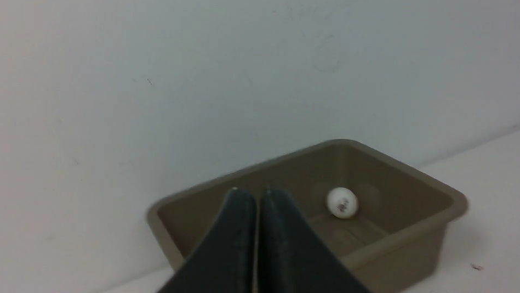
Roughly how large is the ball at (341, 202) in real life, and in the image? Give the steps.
Physical span ~ 3.7 cm
Opposite edges: (326, 202), (358, 202)
Apparent span = 358 - 326 = 32 px
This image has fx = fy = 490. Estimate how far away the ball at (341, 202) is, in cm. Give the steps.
Depth = focal length * physical span / apparent span = 490 * 3.7 / 32 = 56.7 cm
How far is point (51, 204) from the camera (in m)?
0.504
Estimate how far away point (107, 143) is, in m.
0.507
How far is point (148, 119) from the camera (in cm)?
51.8
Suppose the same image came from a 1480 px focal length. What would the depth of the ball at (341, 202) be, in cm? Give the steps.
Depth = focal length * physical span / apparent span = 1480 * 3.7 / 32 = 171.1 cm
